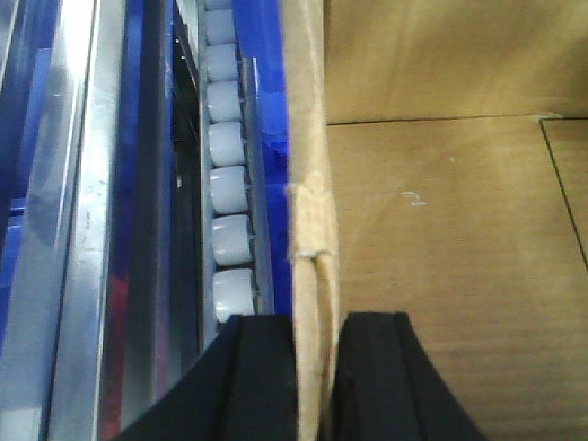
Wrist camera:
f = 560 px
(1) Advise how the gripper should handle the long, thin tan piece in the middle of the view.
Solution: Hold it steadily with a gentle, even grip and keep it from knocking against the things around it.
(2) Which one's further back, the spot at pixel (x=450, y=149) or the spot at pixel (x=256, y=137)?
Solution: The spot at pixel (x=256, y=137).
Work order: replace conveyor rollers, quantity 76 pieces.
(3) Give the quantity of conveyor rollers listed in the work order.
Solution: 76 pieces
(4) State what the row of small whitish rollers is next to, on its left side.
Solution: A long dark rail
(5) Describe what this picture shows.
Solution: A close-up wrist view shows a long, thin tan piece upright in front of black gripper fingers, with a row of whitish rollers and metallic rails on the left and a tan, box-like surface on the right.
